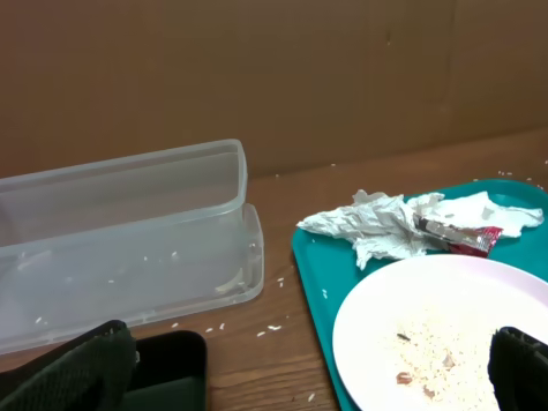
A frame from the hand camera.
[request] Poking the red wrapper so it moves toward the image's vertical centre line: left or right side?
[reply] Right.
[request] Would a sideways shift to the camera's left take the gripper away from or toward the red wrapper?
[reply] Away from.
